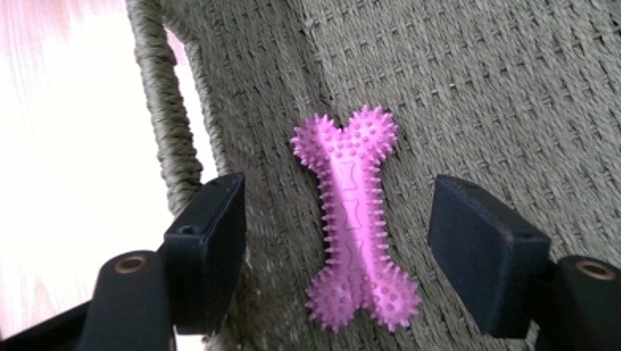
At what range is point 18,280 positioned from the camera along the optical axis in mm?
243

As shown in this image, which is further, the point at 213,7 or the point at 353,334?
the point at 213,7

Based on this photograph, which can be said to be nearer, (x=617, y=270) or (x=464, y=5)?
(x=617, y=270)

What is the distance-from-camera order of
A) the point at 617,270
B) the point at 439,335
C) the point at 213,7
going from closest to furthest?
the point at 617,270 < the point at 439,335 < the point at 213,7

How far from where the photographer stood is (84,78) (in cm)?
25.7

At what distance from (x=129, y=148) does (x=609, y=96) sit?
0.991 ft

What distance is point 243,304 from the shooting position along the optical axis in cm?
9.9

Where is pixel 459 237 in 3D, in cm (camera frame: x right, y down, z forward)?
(3.7, 1.5, 8.6)

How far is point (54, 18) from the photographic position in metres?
0.27

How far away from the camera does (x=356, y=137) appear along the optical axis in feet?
0.61

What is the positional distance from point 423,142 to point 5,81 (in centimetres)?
32.3

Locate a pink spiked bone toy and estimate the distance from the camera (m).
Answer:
(356, 219), 0.179 m

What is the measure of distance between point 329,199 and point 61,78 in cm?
23.4

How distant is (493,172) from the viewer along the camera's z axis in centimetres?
19.9

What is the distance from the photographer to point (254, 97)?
0.23m

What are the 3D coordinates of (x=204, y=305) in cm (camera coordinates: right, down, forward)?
(-2.2, 2.6, 7.0)

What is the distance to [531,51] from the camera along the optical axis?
20.5 cm

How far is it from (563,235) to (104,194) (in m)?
0.29
